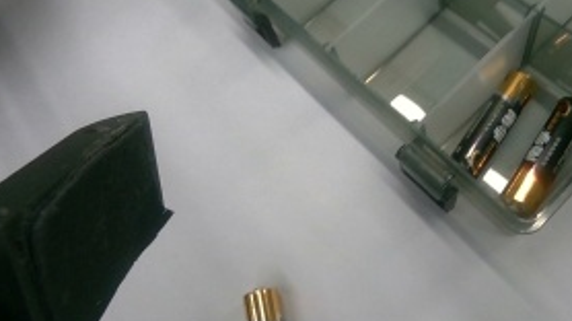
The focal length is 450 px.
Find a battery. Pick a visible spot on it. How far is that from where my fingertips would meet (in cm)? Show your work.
Where the fingertips would meet: at (382, 159), depth: about 11.2 cm
Battery: at (531, 184), depth: about 16.8 cm
Forward = object depth - fingertip depth = 16.8 - 11.2 = 5.6 cm
Right of the fingertips: about 6.1 cm
Down from the fingertips: about 1.3 cm
Total distance = sqrt(forward^2 + right^2 + down^2) = sqrt(5.6^2 + 6.1^2 + 1.3^2) = 8.4 cm
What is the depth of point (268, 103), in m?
0.22
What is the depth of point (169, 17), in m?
0.25
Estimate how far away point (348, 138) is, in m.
0.20
